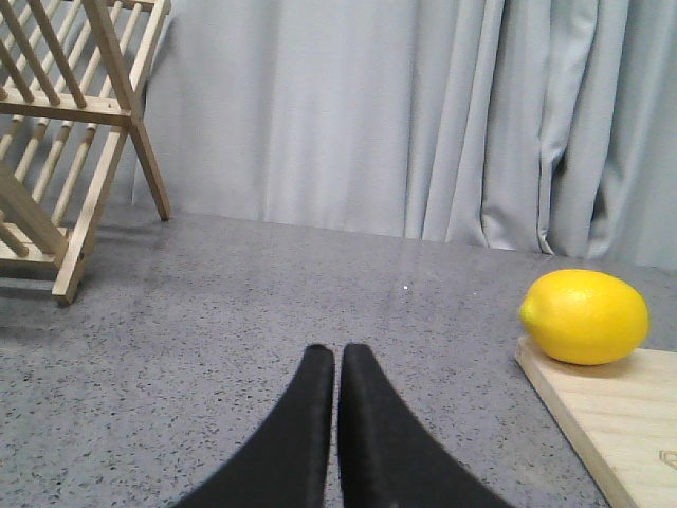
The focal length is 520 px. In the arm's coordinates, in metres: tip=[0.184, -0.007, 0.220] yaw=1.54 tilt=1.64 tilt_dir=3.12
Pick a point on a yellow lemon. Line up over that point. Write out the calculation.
Yellow lemon: pixel (584, 315)
Where the gripper would land: below the image
Error right in the image ≈ 0.166 m
Error up in the image ≈ 0.198 m
Image right, in the arm's axes = (cos(yaw), sin(yaw)) = (cos(1.54), sin(1.54)) = (0.031, 1.000)
Image up, in the arm's axes = (-sin(yaw), cos(yaw)) = (-1.000, 0.031)
Move = error right × image right + error up × image up = 0.166 × (0.031, 1.000) + 0.198 × (-1.000, 0.031) = (-0.193, 0.172) m
New position = tip + move = (0.184, -0.007) + (-0.193, 0.172) = (-0.009, 0.165) m
Distance to move = √((-0.193)² + 0.172²) = 0.259 m
Already lined up (within 0.02 m)? 0.259 ≥ 0.02, so no
